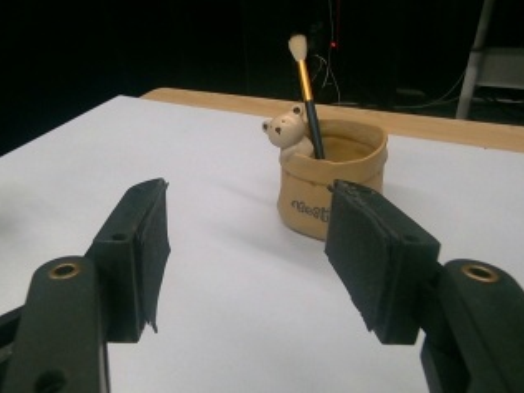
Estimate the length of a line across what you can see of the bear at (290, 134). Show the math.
Physical size ≈ 2.7 cm
Opposite edges: (269, 140), (306, 130)
Size in the image = √((306 - 269)² + (140 - 130)²) = 38 px
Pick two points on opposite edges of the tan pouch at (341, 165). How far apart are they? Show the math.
Physical size ≈ 10.0 cm
Opposite edges: (288, 224), (377, 128)
Size in the image = √((377 - 288)² + (224 - 128)²) = 131 px
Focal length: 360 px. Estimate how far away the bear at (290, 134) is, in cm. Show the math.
Distance from the camera = focal length × physical size / size in the image = 360 × 2.7 / 38 = 25.6 cm
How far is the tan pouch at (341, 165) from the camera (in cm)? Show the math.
Distance from the camera = focal length × physical size / size in the image = 360 × 10.0 / 131 = 27.5 cm
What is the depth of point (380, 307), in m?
0.078
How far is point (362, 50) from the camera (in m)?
1.736
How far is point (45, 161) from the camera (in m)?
0.522
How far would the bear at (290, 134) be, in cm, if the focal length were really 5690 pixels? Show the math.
Distance from the camera = focal length × physical size / size in the image = 5690 × 2.7 / 38 = 404.3 cm
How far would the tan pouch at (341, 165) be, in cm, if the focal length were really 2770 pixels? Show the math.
Distance from the camera = focal length × physical size / size in the image = 2770 × 10.0 / 131 = 211.5 cm
